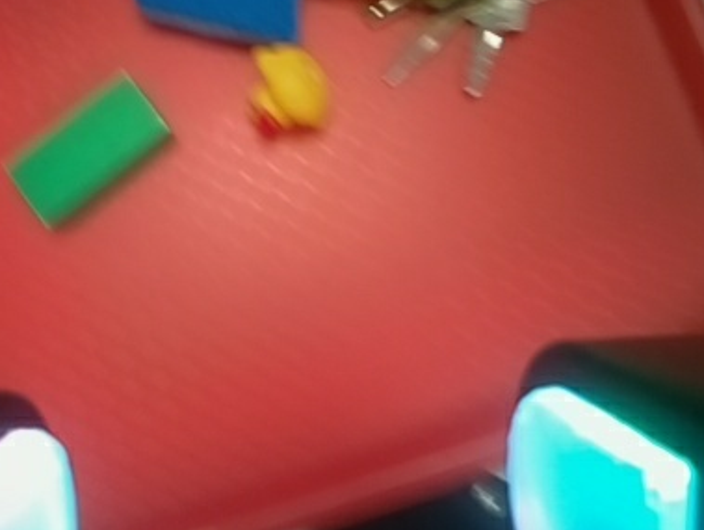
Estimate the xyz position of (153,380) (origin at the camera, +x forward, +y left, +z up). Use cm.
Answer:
(23.6, 7.7, -4.5)

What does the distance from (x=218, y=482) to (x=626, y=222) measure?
0.19m

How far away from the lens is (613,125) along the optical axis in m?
0.26

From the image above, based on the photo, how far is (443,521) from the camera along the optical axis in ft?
0.75

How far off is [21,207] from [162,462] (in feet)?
0.38

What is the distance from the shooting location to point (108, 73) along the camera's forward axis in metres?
0.24

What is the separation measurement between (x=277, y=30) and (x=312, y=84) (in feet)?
0.09

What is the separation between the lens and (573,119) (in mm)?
254

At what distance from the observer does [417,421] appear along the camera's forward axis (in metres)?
0.24

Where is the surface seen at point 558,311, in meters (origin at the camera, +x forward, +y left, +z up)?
(0.249, -0.081, -0.018)

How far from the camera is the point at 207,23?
0.758 feet

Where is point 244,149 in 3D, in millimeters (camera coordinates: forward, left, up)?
(243, 43, 46)

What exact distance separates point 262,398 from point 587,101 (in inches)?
7.02

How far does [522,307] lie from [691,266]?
72mm

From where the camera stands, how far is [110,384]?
23.5cm

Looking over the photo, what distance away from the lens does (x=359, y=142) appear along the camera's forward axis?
0.809 feet

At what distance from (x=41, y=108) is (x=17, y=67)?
0.02 m

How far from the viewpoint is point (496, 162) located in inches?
9.85
